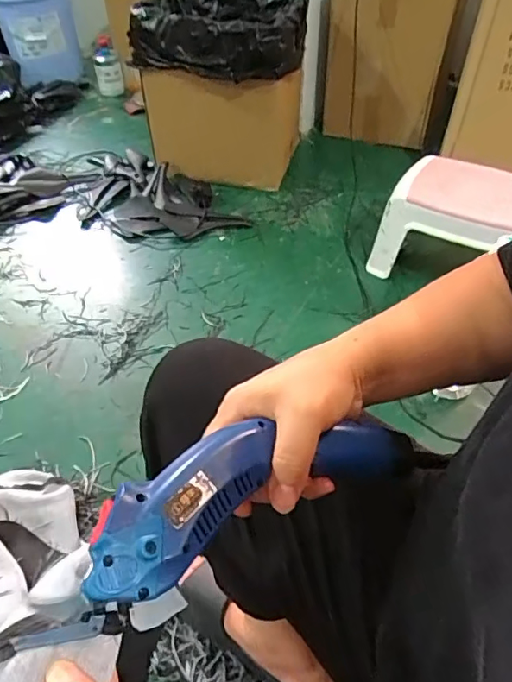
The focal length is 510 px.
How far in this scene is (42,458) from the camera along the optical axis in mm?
860

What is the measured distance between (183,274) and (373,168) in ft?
2.17

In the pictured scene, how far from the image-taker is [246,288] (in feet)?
3.78

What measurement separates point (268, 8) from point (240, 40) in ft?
1.17

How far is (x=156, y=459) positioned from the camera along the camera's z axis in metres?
0.42

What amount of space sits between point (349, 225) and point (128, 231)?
55.8 cm

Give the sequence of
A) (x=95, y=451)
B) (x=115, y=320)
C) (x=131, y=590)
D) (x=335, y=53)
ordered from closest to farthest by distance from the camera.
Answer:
(x=131, y=590) < (x=95, y=451) < (x=115, y=320) < (x=335, y=53)

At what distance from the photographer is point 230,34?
1.11 m

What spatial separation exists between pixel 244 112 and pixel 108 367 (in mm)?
721

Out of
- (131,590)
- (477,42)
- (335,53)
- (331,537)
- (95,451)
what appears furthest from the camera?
(335,53)

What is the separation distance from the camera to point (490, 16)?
1.18 metres

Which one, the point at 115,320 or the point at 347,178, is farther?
the point at 347,178

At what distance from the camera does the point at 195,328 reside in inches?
42.51

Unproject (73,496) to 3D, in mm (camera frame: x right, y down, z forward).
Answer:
(-287, 244, 798)

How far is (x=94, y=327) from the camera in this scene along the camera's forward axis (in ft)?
3.51

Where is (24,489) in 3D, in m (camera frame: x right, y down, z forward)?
(-0.368, 0.236, 0.802)

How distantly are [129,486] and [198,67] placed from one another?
1163mm

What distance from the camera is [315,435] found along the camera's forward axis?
0.989 ft

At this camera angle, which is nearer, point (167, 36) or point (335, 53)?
point (167, 36)

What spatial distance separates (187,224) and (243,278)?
0.790 ft

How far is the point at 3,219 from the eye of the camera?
51.43 inches

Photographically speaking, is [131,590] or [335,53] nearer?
[131,590]

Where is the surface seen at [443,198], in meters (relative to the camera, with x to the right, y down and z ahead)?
(0.372, -0.285, 1.037)
